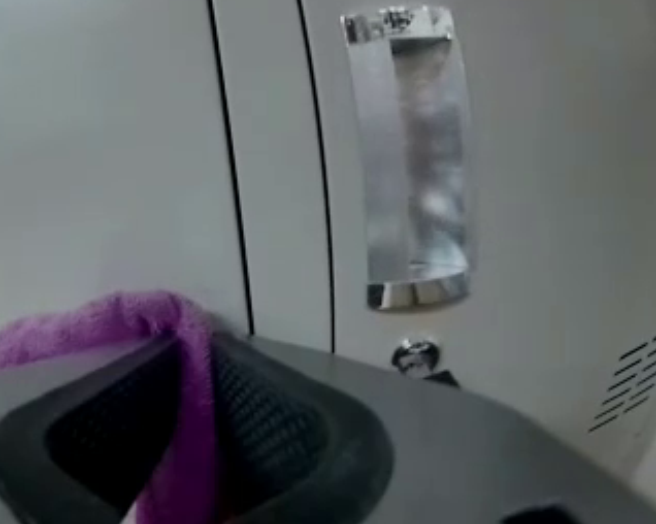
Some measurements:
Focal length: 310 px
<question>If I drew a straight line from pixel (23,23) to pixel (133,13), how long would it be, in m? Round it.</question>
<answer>0.06</answer>
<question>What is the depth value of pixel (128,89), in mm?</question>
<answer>83</answer>
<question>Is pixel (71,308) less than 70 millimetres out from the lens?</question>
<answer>Nope</answer>
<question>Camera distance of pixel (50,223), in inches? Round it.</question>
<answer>4</answer>
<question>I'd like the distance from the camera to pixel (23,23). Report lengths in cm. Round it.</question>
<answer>6</answer>
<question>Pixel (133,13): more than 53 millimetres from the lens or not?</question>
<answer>Yep</answer>
